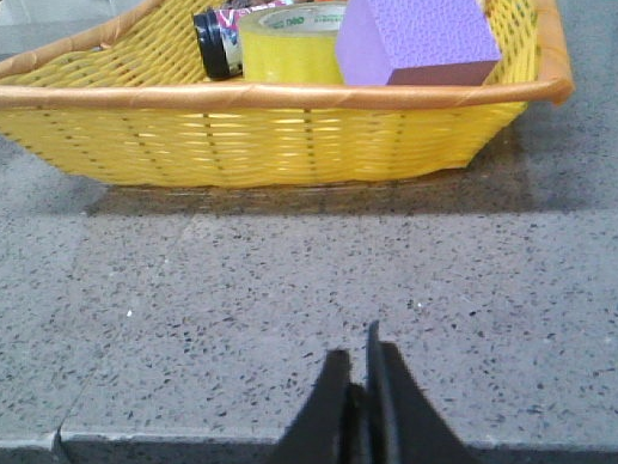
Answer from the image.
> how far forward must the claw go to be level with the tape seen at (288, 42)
Roughly 27.0 centimeters ahead of the tips.
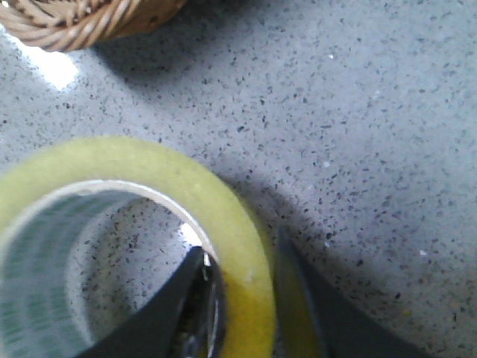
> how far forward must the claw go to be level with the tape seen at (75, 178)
Roughly 0.7 centimeters ahead of the tips.
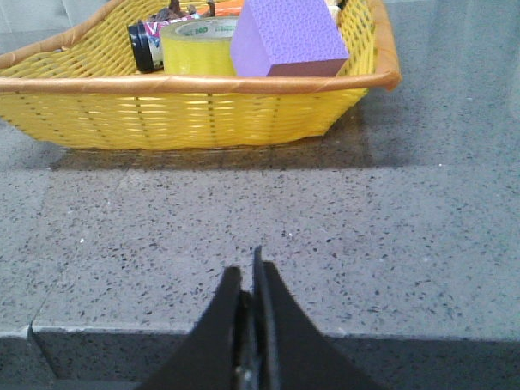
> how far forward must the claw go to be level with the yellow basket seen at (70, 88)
Roughly 17.4 centimeters ahead of the tips.
